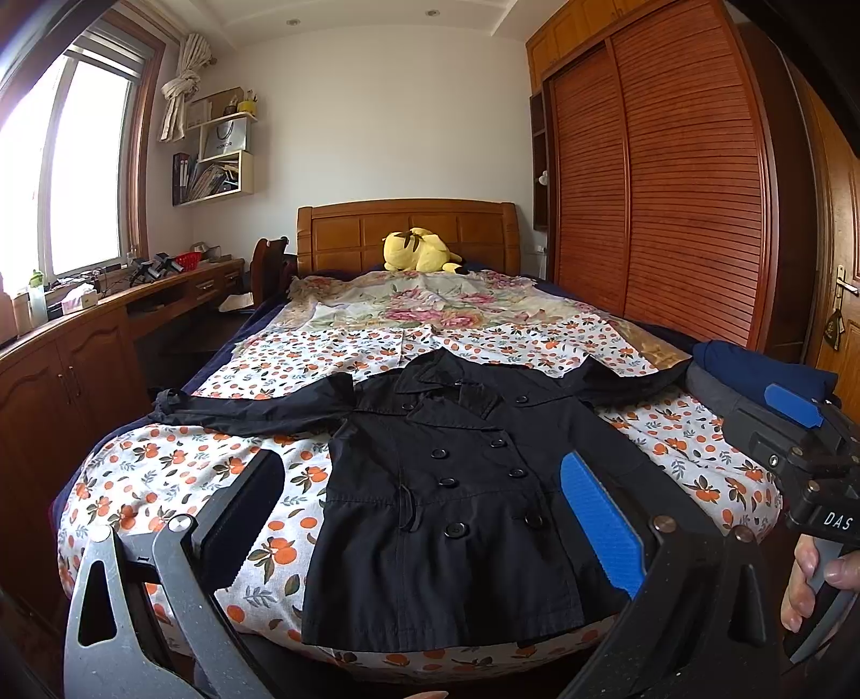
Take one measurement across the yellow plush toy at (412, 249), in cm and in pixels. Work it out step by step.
True size ≈ 35.6 cm
Endpoints: (384, 249), (449, 250)
Size in the image = √((449 - 384)² + (250 - 249)²) = 65 px
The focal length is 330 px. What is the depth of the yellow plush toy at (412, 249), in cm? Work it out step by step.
Distance = focal length × true size / size in the image = 330 × 35.6 / 65 = 180.7 cm
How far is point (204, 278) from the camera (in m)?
1.431
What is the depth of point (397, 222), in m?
1.874
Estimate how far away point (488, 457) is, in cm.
44.4
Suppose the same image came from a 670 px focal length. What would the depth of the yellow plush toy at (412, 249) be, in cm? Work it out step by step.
Distance = focal length × true size / size in the image = 670 × 35.6 / 65 = 367.0 cm
